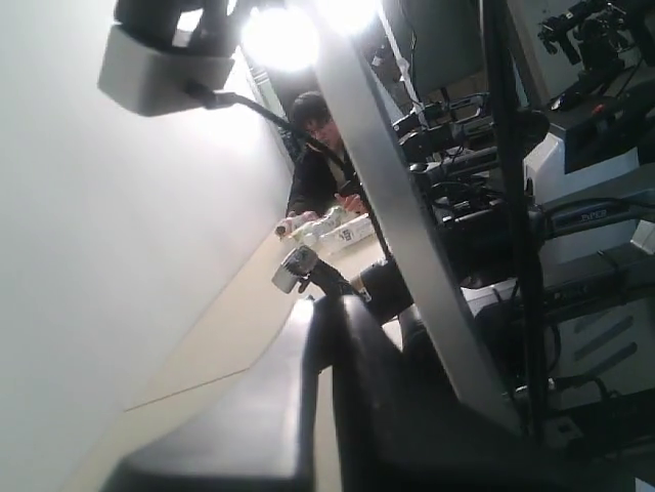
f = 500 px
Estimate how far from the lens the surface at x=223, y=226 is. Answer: 178.6 cm.
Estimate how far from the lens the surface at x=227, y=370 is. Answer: 104.9 cm.
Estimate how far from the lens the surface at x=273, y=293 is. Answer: 138.3 cm.
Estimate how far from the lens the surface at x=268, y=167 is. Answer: 244.4 cm.
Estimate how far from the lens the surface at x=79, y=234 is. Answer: 113.3 cm.
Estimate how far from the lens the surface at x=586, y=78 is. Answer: 154.9 cm.
